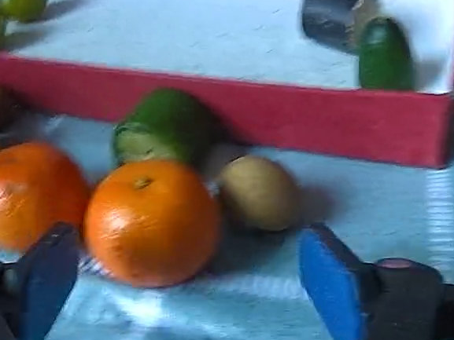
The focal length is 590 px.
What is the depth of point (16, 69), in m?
0.275
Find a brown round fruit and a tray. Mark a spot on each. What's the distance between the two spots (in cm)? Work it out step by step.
Brown round fruit: pixel (258, 193), depth ≈ 19.3 cm
Tray: pixel (201, 16), depth ≈ 36.6 cm
Offset in the image plane ≈ 8.3 cm
Depth offset = 36.6 - 19.3 = 17.3 cm
Straight-line distance = √(offset in the image plane² + depth offset²) = √(8.3² + 17.3²) = 19.2 cm
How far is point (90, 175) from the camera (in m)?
0.243
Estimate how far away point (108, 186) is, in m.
0.185
